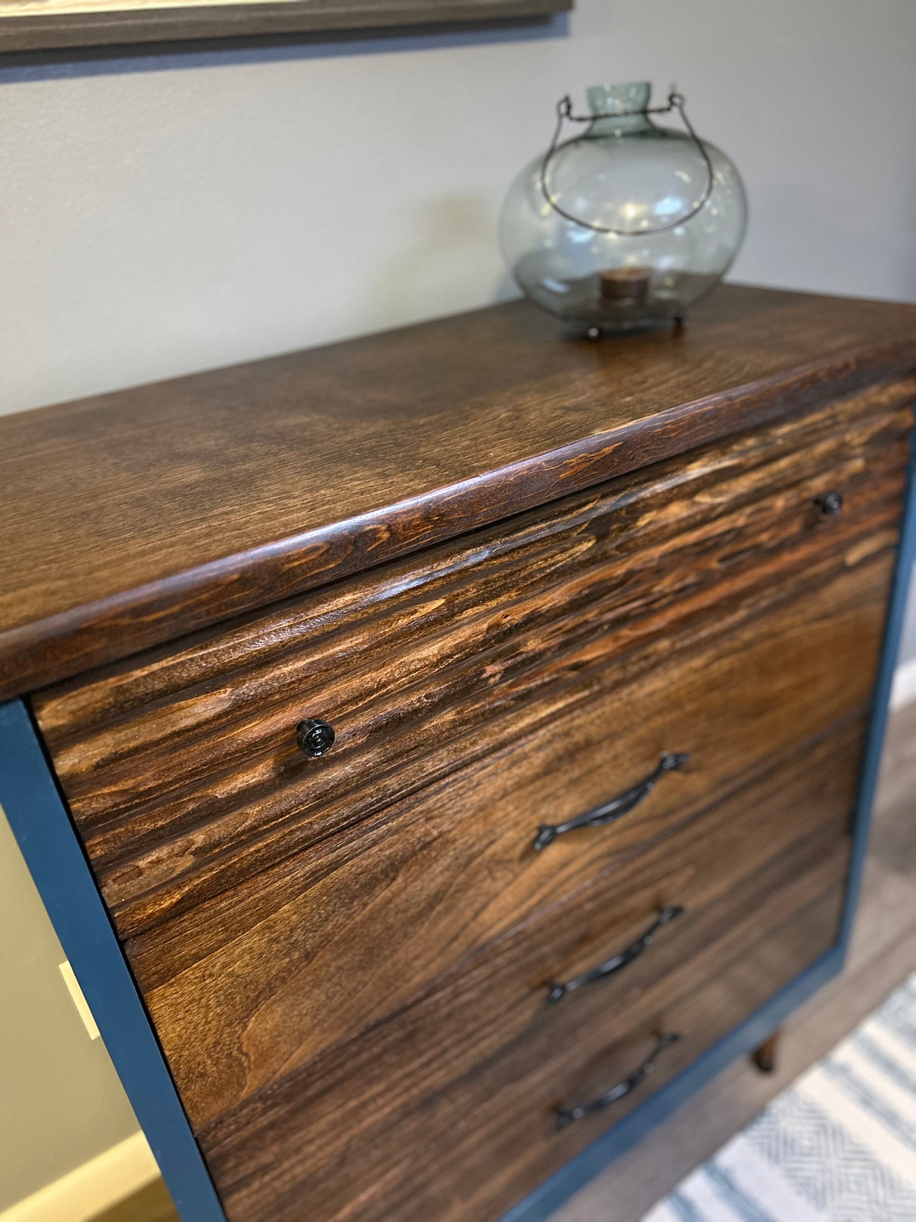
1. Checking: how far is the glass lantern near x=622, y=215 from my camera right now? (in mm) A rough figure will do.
978 millimetres.
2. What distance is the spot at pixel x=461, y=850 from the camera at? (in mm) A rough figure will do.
837 millimetres.
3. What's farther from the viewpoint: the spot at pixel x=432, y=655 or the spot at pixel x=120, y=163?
The spot at pixel x=120, y=163.
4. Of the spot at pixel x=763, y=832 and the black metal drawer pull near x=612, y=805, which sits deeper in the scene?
The spot at pixel x=763, y=832.
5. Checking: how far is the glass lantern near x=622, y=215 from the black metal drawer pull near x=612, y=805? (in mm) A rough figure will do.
465 millimetres.
